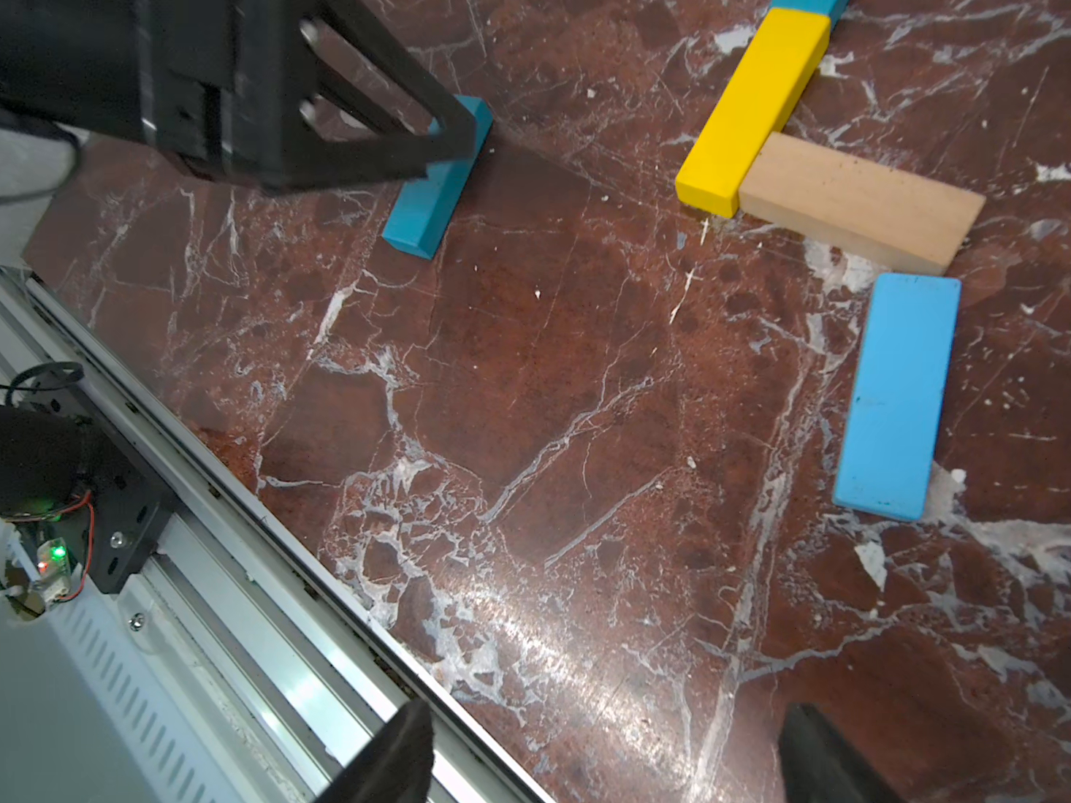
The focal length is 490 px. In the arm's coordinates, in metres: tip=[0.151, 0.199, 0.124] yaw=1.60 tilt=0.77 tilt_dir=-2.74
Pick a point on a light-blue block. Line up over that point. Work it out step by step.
Light-blue block: pixel (904, 363)
Going straight down, the gripper lands at: (702, 643)
Gap right in the image ≈ 0.082 m
Gap up in the image ≈ 0.099 m
Image right, in the arm's axes = (cos(yaw), sin(yaw)) = (cos(1.60), sin(1.60)) = (-0.029, 1.000)
Image up, in the arm's axes = (-sin(yaw), cos(yaw)) = (-1.000, -0.029)
Move = gap right · image right + gap up · image up = 0.082 · (-0.029, 1.000) + 0.099 · (-1.000, -0.029) = (-0.101, 0.079) m
Goal = tip + move = (0.151, 0.199) + (-0.101, 0.079) = (0.050, 0.278) m
Distance to move = √((-0.101)² + 0.079²) = 0.128 m
Already lined up (within 0.02 m)? 0.128 ≥ 0.02, so no
